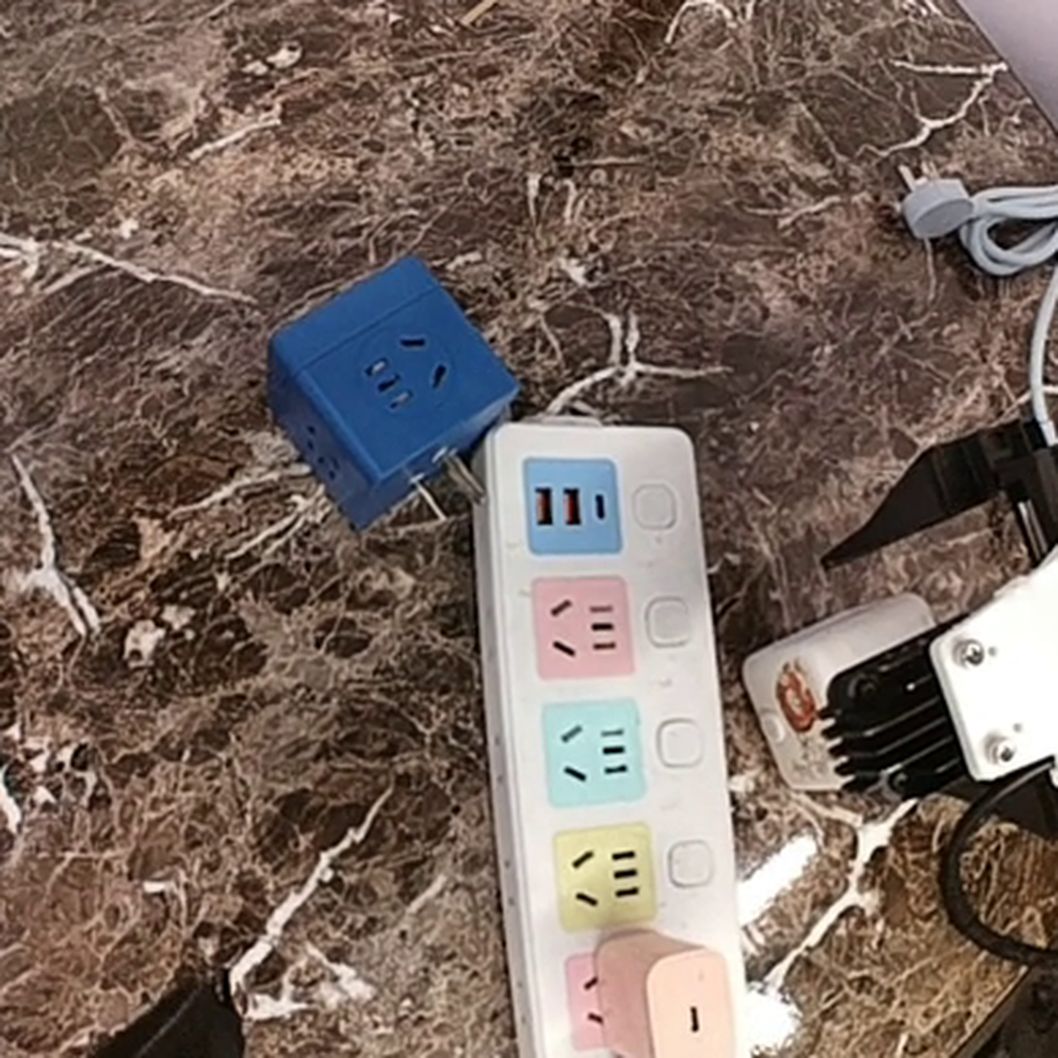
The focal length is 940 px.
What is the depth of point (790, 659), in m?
0.325
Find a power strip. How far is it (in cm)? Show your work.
Position in the image: (594, 599)
Endpoints: (495, 824), (728, 802)
Apparent size = sqrt((728 - 495)^2 + (824 - 802)^2) = 234 px
Real size ≈ 8.1 cm
Distance from the camera = focal length * real size / apparent size = 940 * 8.1 / 234 = 32.5 cm
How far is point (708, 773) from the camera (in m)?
0.316
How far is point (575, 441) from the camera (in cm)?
32.7
